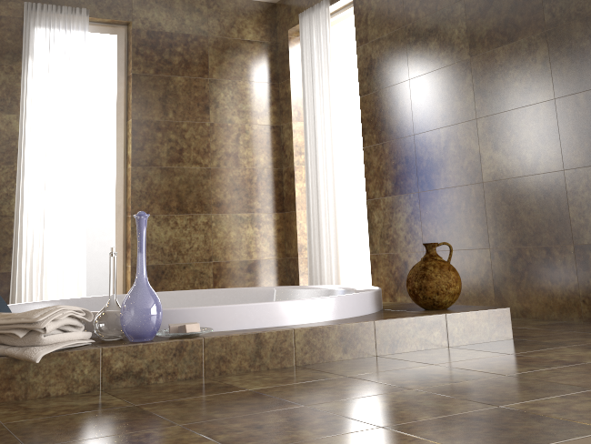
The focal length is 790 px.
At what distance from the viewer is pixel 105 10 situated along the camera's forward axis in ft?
19.2

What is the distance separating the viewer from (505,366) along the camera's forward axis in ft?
8.53

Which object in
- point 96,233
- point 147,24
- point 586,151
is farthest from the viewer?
point 96,233

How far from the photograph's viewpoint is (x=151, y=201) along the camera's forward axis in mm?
5961

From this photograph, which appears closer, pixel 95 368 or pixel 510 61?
pixel 95 368

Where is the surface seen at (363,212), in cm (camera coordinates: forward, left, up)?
(633, -54, 8)

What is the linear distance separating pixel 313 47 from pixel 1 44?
7.48 ft

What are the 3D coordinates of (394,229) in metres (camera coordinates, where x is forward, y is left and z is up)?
(5.16, -0.63, -0.04)

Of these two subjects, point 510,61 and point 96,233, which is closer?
point 510,61

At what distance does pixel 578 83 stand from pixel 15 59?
385 centimetres

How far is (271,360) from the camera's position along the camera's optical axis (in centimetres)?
281

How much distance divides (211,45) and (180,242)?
158 cm

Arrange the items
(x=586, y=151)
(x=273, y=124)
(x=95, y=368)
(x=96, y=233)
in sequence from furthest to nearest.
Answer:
1. (x=96, y=233)
2. (x=273, y=124)
3. (x=586, y=151)
4. (x=95, y=368)

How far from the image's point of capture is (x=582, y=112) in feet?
12.3

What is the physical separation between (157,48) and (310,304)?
11.8 ft

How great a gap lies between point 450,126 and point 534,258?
95 cm

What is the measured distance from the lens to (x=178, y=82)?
611cm

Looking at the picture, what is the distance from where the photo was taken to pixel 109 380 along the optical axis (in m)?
2.54

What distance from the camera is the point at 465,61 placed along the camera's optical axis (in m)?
4.47

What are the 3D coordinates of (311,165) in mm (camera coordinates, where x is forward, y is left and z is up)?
(5975, -120, 431)

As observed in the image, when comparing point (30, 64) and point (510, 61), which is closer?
point (510, 61)

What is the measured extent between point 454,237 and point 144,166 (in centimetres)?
248

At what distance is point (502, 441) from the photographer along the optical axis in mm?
1624
